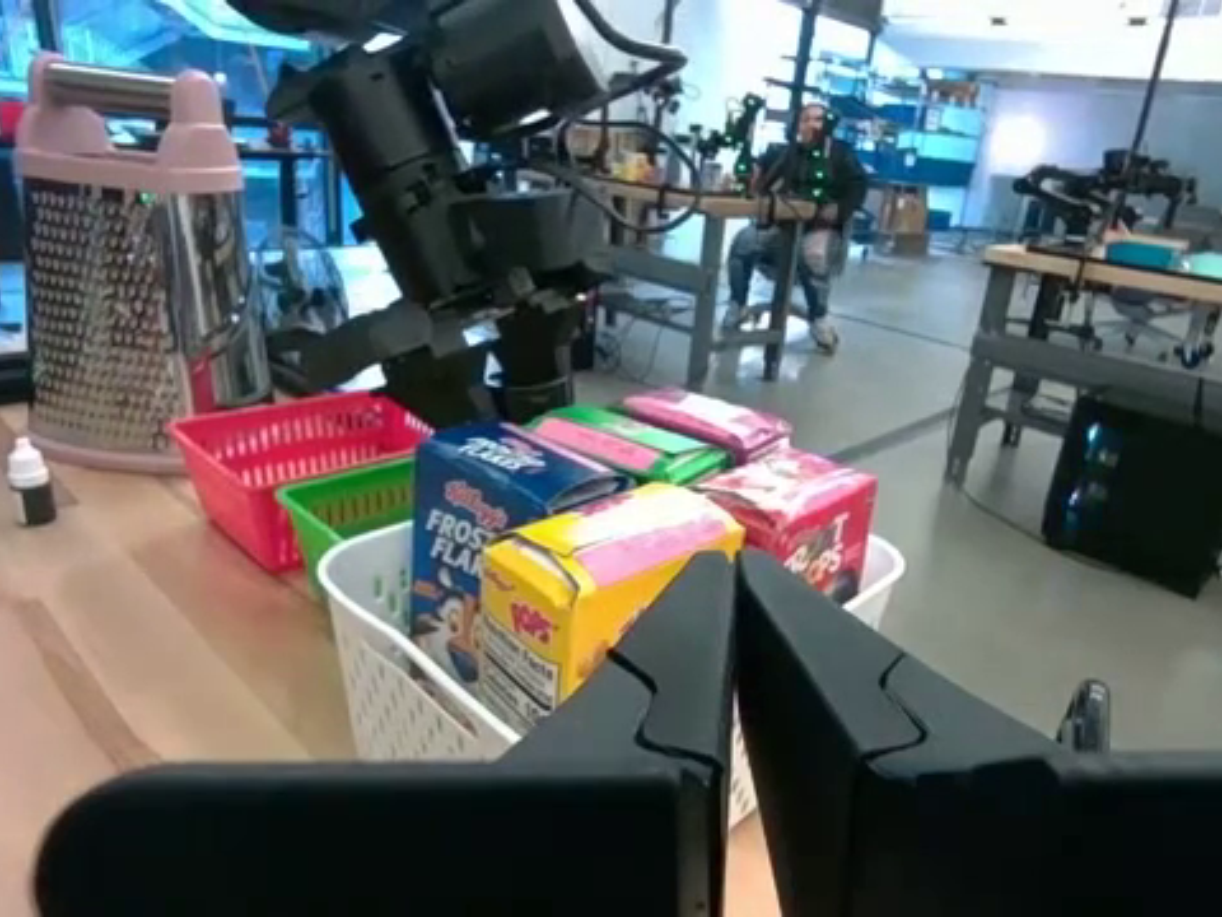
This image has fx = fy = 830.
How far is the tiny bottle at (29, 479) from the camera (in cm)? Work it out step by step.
True size ≈ 4.7 cm
Edges: (19, 439), (40, 523)
Size in the image = sqrt((40 - 19)^2 + (523 - 439)^2) = 87 px
Distance = focal length * true size / size in the image = 830 * 4.7 / 87 = 44.8 cm
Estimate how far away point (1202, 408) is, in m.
1.863
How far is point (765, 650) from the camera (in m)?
0.086
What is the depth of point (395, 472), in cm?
44.3
